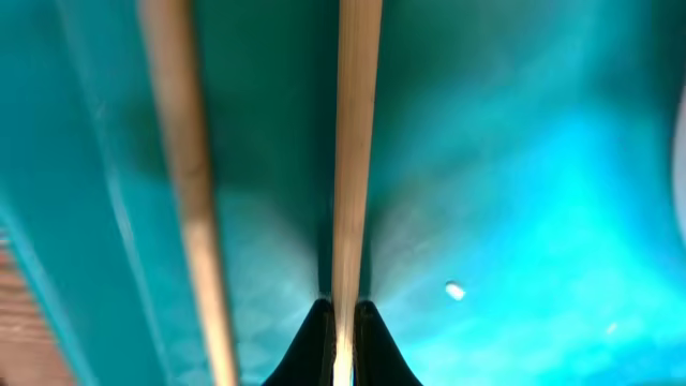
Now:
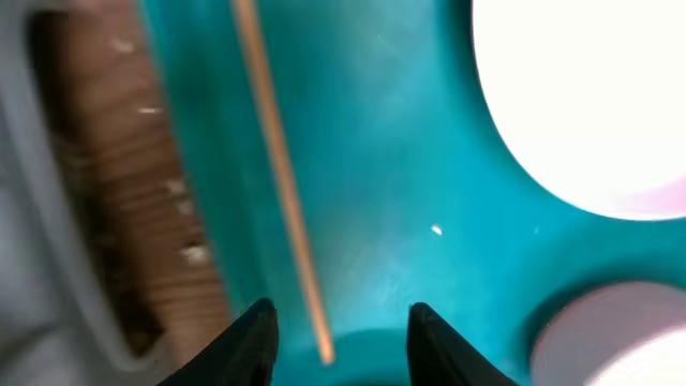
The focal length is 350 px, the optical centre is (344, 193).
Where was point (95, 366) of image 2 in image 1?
out of view
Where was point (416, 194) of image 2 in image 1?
[447, 227]
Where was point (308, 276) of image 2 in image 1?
[208, 309]
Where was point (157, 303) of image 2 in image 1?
out of view
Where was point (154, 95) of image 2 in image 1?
out of view
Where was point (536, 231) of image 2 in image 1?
[617, 326]
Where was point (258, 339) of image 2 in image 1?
on the gripper
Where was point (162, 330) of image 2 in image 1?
out of view
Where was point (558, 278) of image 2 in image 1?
out of view
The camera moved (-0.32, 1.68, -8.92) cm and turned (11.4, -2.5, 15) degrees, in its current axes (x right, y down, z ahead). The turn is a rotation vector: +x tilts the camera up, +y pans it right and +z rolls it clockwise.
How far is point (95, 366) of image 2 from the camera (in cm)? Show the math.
Match in image 1: out of view, so can't triangulate
Depth by eye ≈ 13.5 cm
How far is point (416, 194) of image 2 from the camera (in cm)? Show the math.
Match in image 1: (447, 227)
Lens distortion: small
With the camera's turn undone = (447, 227) rotated by (-11.4, 2.5, -15) degrees = (482, 268)
Shift in y = 268 − 194 = 74 px
Pixels from centre = 268 − 193 = 75 px
Depth = (focal length × move down − pixels from centre × move ahead) ÷ shift = (350 × 1.68 − 75 × (-8.92)) ÷ 74 = (588 − (-669)) ÷ 74 = 1257 ÷ 74 = 17.0 cm
